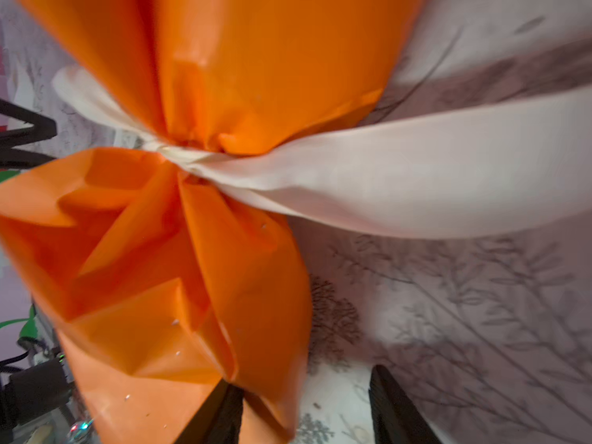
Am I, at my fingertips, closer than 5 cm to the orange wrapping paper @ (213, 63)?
nope

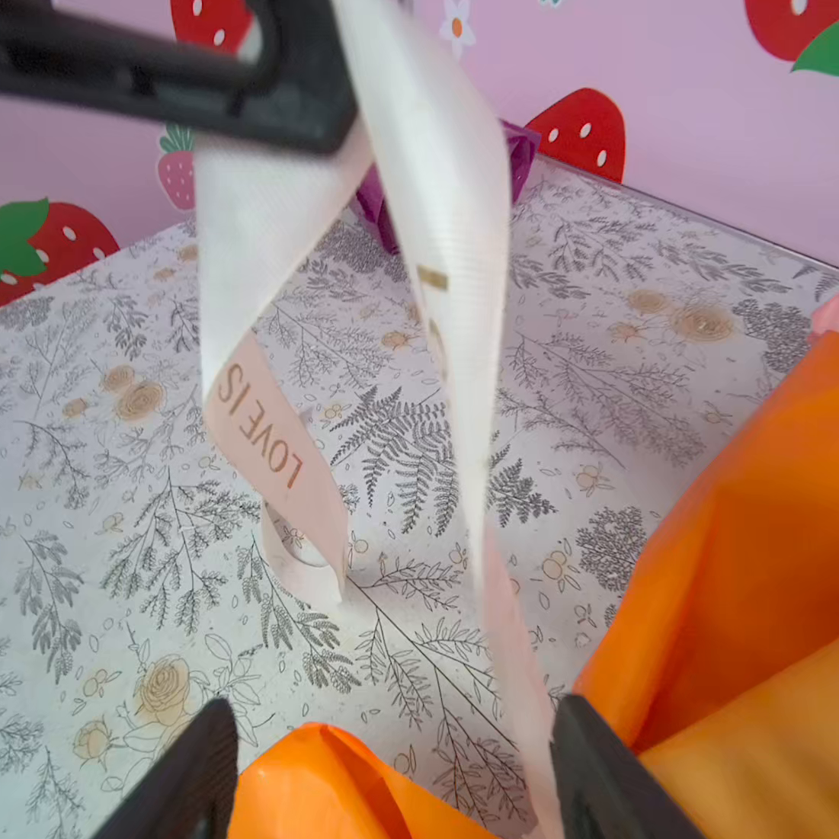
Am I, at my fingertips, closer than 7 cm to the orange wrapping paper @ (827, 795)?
nope

